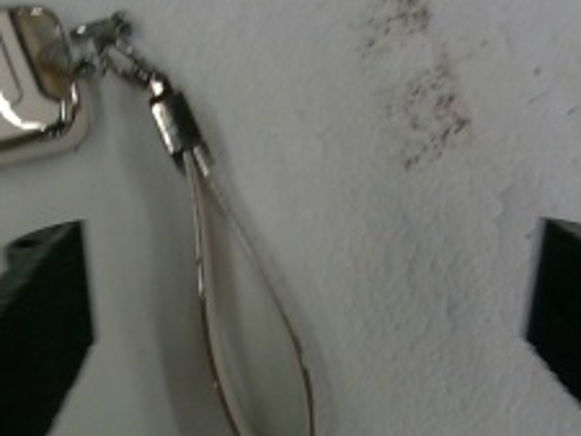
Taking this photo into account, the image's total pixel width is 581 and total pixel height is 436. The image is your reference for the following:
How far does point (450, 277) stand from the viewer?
0.142m

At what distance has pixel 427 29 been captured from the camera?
0.149 meters

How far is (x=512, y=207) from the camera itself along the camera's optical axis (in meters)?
0.145

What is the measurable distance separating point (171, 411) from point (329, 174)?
7.1cm

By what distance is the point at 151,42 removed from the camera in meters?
0.144

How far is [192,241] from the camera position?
0.458ft

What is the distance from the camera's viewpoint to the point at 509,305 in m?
0.142

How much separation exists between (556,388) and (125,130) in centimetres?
12.5

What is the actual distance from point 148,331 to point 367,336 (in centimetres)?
5.4

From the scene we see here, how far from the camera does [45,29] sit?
0.139 meters

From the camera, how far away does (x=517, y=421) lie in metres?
0.139

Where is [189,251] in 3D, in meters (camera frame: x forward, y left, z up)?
(0.139, 0.025, -0.008)

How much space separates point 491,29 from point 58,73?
11.2cm

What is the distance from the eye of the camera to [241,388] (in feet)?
0.447

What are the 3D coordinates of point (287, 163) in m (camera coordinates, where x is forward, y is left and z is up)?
(0.143, 0.001, 0.014)

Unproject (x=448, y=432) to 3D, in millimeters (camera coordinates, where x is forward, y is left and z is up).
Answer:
(138, -38, -52)

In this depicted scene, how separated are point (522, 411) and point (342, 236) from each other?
0.061 m

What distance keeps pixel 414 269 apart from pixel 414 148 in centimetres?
3.1
